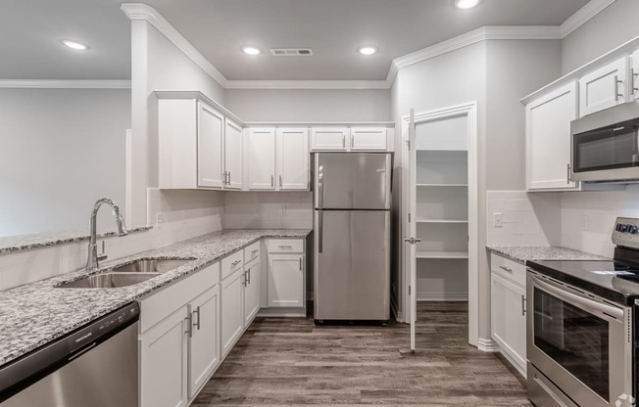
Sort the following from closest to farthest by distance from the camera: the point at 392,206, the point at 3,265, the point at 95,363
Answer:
the point at 95,363 → the point at 3,265 → the point at 392,206

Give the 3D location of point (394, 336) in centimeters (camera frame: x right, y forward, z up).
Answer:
(73, 314, -129)

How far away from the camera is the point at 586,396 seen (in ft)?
5.24

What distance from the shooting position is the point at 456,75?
10.0 ft

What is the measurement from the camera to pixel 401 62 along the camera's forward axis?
3.45 meters

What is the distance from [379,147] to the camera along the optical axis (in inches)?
152

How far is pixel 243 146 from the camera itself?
3939 millimetres

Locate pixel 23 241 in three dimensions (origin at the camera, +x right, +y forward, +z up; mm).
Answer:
(-1597, 1745, -203)

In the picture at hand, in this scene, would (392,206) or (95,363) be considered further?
(392,206)

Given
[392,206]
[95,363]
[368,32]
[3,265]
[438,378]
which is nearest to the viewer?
[95,363]

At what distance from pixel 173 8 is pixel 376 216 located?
253 cm

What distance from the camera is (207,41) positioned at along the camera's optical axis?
3105mm

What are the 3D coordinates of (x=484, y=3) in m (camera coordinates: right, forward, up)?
(1.25, 2.46, 1.52)

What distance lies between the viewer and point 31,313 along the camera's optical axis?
118 cm

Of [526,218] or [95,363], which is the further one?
[526,218]

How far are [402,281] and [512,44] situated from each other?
244 centimetres

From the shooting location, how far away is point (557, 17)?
2.65 m

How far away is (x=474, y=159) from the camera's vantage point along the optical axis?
9.48 feet

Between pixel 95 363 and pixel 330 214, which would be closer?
pixel 95 363

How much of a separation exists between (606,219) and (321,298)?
2.45 m

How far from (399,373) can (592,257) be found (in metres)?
1.62

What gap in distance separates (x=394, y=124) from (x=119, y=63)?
319cm

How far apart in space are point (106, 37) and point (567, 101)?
3871 millimetres
